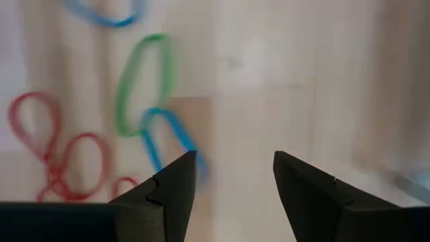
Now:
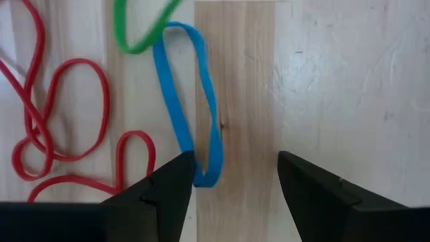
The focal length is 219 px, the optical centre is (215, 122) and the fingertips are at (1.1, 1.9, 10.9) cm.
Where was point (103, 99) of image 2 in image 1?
[101, 160]
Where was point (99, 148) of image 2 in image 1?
[99, 191]
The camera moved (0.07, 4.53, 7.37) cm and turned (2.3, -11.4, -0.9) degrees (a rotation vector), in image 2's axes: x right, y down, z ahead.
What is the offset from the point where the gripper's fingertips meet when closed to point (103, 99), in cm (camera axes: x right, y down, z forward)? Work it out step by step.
Same point in image 1: (101, 160)
Lens distortion: small
Without the rotation = (101, 160) rotated by (-2.3, 11.4, 0.9) degrees = (151, 164)
Shift in y = 164 - 99 = 65 px
Pixels from centre = 164 - 122 = 42 px
Depth = (focal length · move down - pixels from centre · move ahead) / shift = (219 · 4.53 - 42 · 7.37) / 65 = (992.07 - 309.54) / 65 = 682.53 / 65 = 10.5 cm
Right of the camera = (x - centre x) · depth / focal length = (103 - 215) · 10.5 / 219 = -5.4 cm
Down from the camera = (y - centre y) · depth / focal length = (99 - 122) · 10.5 / 219 = -1.1 cm
From the fingertips = (right, down, depth) - fingertips = (-5.4, -1.1, 10.5) - (1.1, 1.9, 10.9) = (-6.5, -3.0, -0.4) cm
Between the fingers? no
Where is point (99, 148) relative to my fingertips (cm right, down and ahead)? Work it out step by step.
Same point in image 1: (99, 191)
Lens distortion: small
Without the rotation = (99, 191) rotated by (-2.3, 11.4, 0.9) degrees = (148, 193)
Shift in x = 148 - 99 = 49 px
Pixels from centre = 148 - 215 = -67 px
Depth = (focal length · move right - pixels from centre · move ahead) / shift = (219 · 0.07 - (-67) · 7.37) / 49 = (15.33 - (-493.79)) / 49 = 509.12 / 49 = 10.4 cm
Right of the camera = (x - centre x) · depth / focal length = (99 - 215) · 10.4 / 219 = -5.5 cm
Down from the camera = (y - centre y) · depth / focal length = (148 - 122) · 10.4 / 219 = 1.2 cm
From the fingertips = (right, down, depth) - fingertips = (-5.5, 1.2, 10.4) - (1.1, 1.9, 10.9) = (-6.6, -0.7, -0.5) cm
Between the fingers? no
